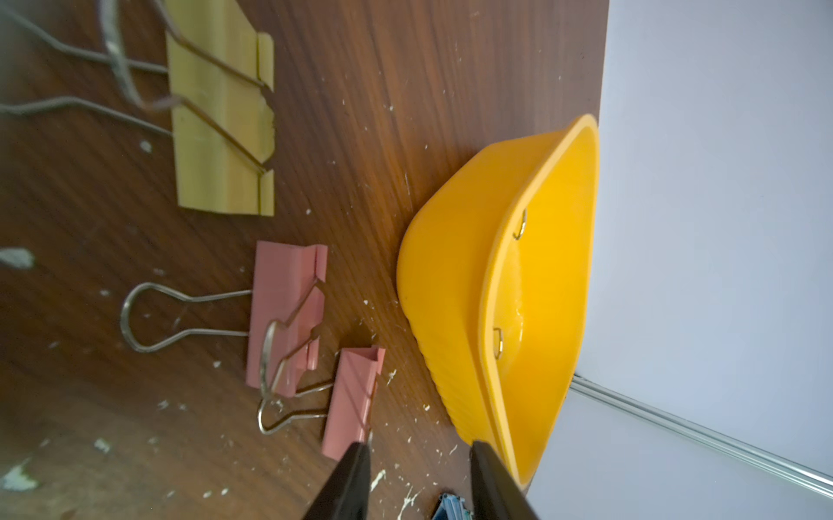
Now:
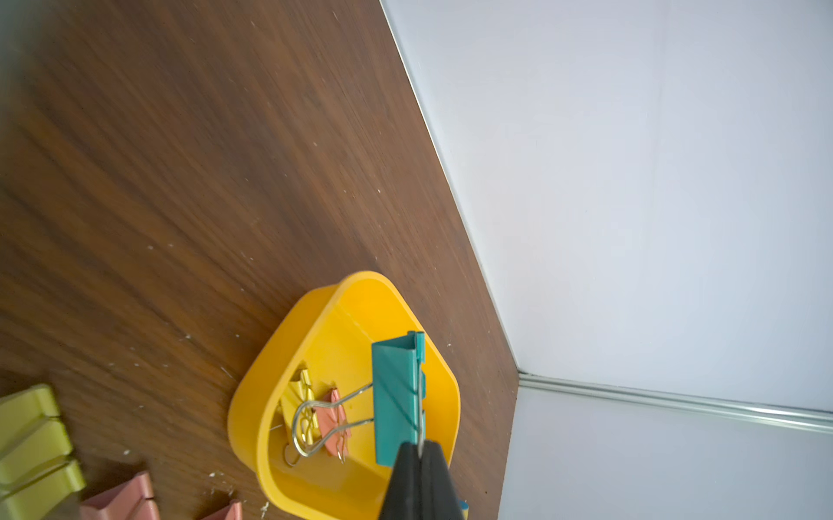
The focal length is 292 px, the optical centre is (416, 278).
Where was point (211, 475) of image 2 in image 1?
[365, 302]
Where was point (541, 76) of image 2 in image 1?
out of view
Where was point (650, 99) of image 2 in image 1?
out of view
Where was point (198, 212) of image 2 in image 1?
out of view
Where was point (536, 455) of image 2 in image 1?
[571, 458]
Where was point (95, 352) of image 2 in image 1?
[318, 47]
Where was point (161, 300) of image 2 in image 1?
[387, 36]
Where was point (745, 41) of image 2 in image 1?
out of view
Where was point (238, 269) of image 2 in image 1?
[450, 64]
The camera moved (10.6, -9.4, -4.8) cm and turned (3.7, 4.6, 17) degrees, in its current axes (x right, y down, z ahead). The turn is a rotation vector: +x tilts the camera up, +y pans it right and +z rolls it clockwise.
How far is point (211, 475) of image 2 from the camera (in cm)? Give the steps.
In image 1: (365, 302)
Lens distortion: small, but non-square pixels can throw off triangulation
Depth ~ 19.7 cm
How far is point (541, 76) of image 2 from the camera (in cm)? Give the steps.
In image 1: out of view, so can't triangulate
Depth ~ 37.3 cm
